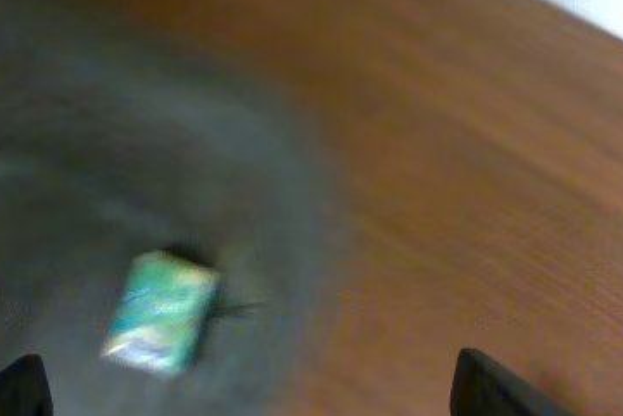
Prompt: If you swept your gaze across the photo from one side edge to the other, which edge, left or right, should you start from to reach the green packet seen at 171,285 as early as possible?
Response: left

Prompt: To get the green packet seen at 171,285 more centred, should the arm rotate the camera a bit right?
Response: no

